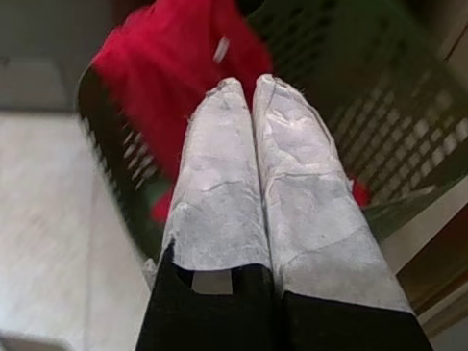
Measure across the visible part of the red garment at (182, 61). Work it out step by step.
True span ≈ 17.8 cm
Edges: (128, 118), (236, 6)
Apparent span = √((236 − 128)² + (118 − 6)²) = 156 px
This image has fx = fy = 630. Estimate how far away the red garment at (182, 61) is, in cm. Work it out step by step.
Depth = focal length × true span ÷ apparent span = 630 × 17.8 ÷ 156 = 71.9 cm
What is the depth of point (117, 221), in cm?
90.0
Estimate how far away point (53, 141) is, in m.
0.962
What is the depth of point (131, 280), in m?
0.859
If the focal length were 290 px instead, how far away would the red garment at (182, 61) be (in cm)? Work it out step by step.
Depth = focal length × true span ÷ apparent span = 290 × 17.8 ÷ 156 = 33.1 cm
